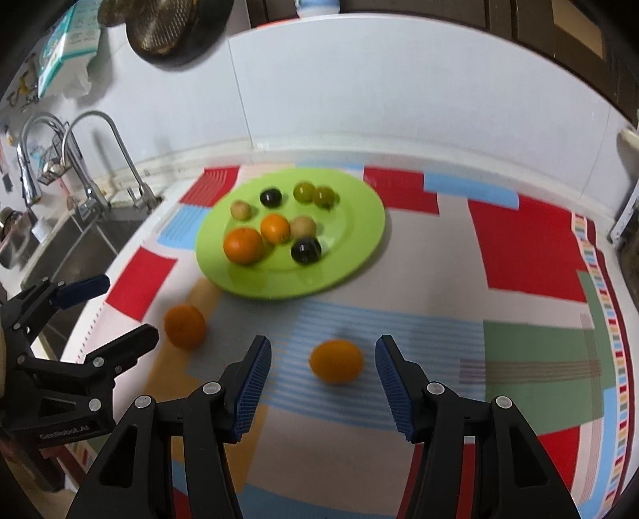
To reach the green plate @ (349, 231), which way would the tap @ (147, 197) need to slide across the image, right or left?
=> right
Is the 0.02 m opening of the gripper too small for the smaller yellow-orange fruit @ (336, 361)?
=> yes
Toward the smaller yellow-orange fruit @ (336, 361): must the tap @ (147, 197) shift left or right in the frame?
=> right
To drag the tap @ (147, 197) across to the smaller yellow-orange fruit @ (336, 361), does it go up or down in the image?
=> down
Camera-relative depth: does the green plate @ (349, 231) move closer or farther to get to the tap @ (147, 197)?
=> farther
